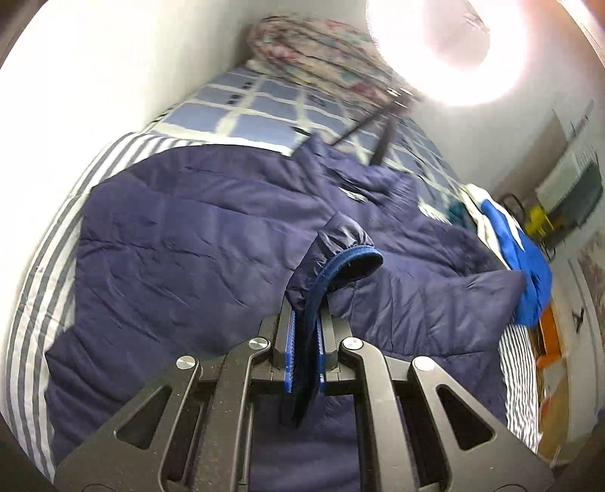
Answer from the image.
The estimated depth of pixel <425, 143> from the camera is 86.6 centimetres.
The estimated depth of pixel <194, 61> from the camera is 39.8 centimetres.
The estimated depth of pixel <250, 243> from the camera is 21.1 centimetres.
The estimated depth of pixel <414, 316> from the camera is 22.1 centimetres.
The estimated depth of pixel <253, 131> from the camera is 40.2 centimetres.
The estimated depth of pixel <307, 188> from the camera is 28.2 centimetres.
